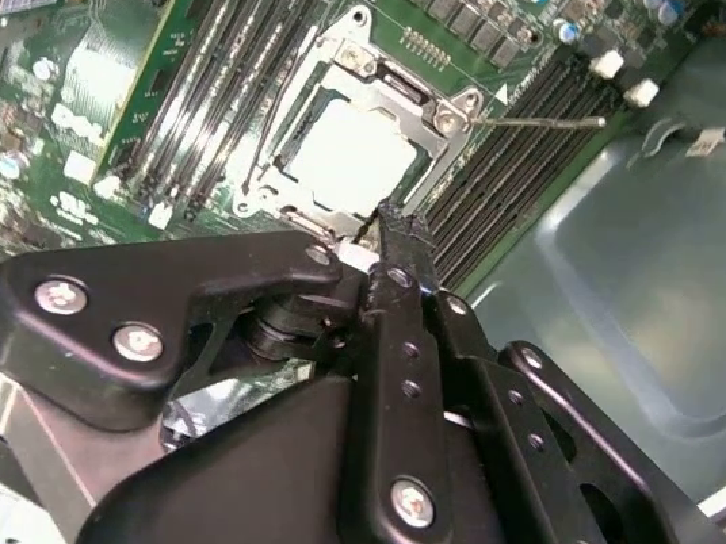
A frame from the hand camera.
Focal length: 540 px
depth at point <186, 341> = 2.9 in.
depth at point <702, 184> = 7.4 in.
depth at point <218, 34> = 7.9 in.
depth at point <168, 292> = 3.1 in.
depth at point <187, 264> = 3.5 in.
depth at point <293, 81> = 8.4 in.
